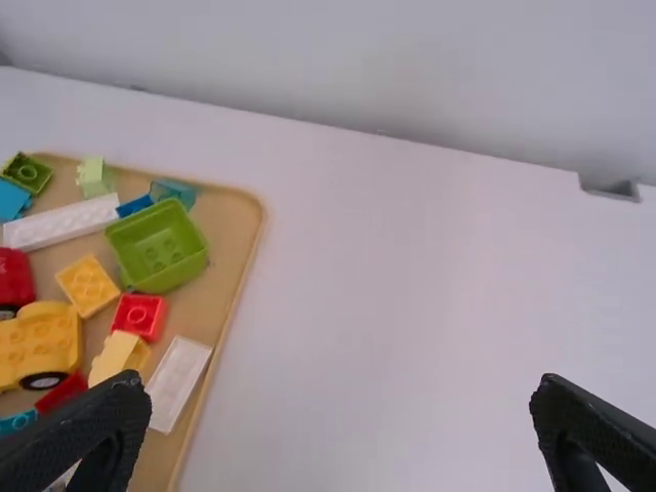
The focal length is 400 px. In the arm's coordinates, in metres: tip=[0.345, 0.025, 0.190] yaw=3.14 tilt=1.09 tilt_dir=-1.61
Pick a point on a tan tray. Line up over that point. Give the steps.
Tan tray: at (233, 219)
Spot straight below the gripper: (317, 488)
Offset right in the image ≈ -0.086 m
Offset up in the image ≈ 0.224 m
Image right, in the arm's axes = (cos(yaw), sin(yaw)) = (cos(3.14), sin(3.14)) = (-1.000, 0.002)
Image up, in the arm's axes = (-sin(yaw), cos(yaw)) = (-0.002, -1.000)
Move = offset right × image right + offset up × image up = -0.086 × (-1.000, 0.002) + 0.224 × (-0.002, -1.000) = (0.086, -0.224) m
New position = tip + move = (0.345, 0.025) + (0.086, -0.224) = (0.431, -0.199) m
Distance to move = √(0.086² + (-0.224)²) = 0.240 m
Lined up already (within 0.02 m)? 0.240 ≥ 0.02, so no
